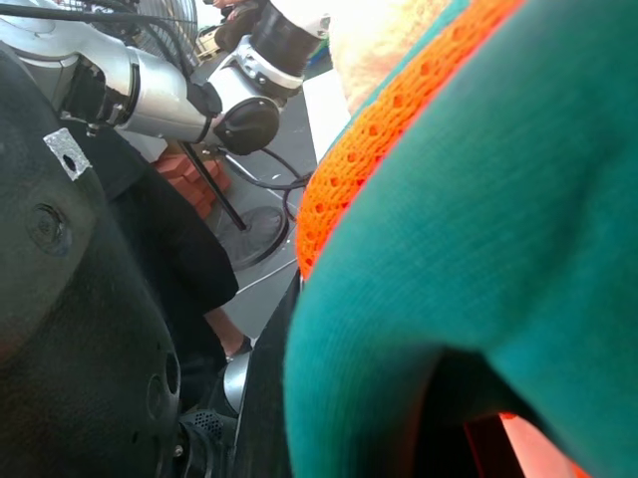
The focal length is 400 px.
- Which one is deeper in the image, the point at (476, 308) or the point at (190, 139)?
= point at (190, 139)
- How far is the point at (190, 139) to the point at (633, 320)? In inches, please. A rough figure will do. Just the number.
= 14
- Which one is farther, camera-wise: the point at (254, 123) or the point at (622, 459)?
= point at (254, 123)
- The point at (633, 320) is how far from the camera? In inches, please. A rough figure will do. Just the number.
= 2
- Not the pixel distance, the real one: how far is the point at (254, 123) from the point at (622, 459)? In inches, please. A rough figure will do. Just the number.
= 14
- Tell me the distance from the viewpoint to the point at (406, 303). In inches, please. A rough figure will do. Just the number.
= 2
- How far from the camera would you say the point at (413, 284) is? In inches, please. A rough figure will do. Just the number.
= 2
